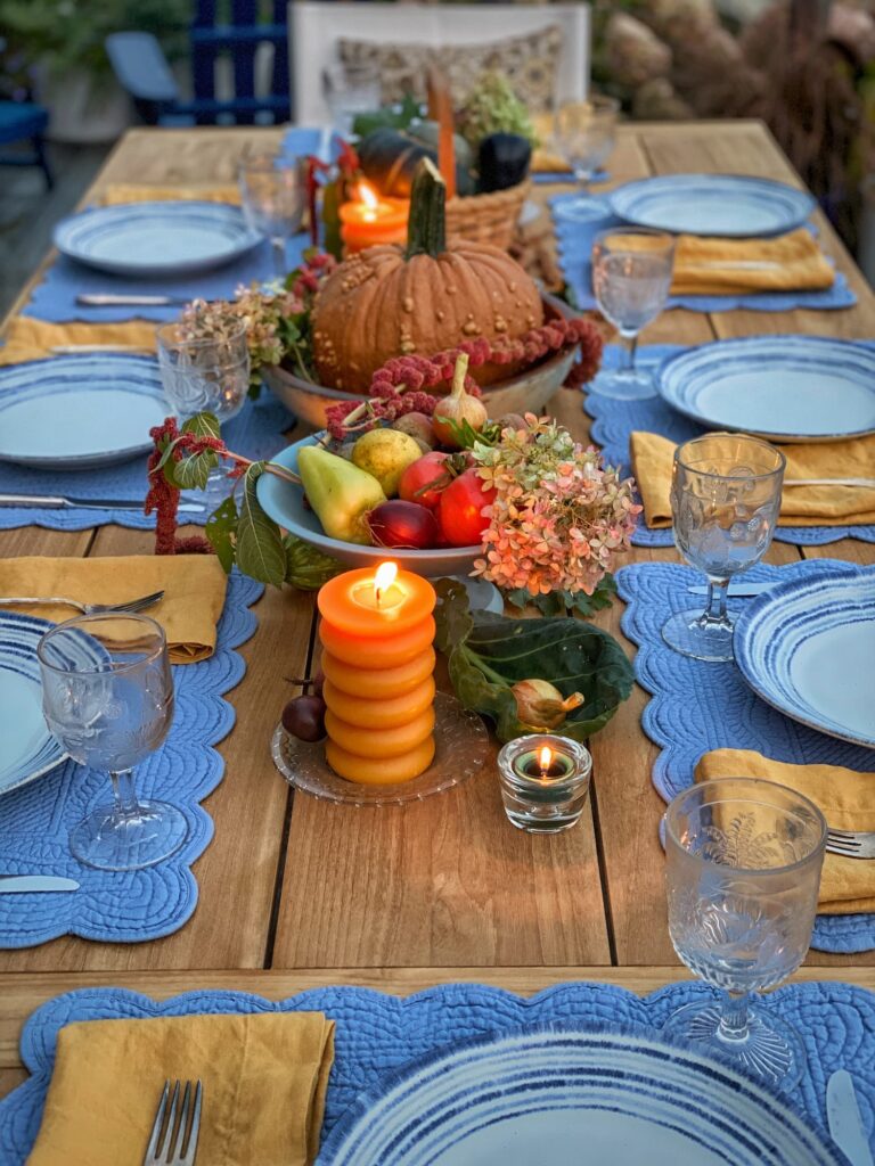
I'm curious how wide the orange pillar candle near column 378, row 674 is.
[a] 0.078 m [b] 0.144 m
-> [a] 0.078 m
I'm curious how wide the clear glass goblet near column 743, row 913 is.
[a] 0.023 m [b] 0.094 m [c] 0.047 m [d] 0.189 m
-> [b] 0.094 m
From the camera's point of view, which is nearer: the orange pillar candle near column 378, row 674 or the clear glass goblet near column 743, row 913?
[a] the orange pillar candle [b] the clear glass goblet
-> [b] the clear glass goblet
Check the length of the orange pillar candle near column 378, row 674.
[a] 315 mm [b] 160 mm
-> [b] 160 mm
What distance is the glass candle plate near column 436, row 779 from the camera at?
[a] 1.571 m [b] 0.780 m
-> [a] 1.571 m
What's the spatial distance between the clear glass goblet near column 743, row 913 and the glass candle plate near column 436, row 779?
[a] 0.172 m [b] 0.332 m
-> [b] 0.332 m
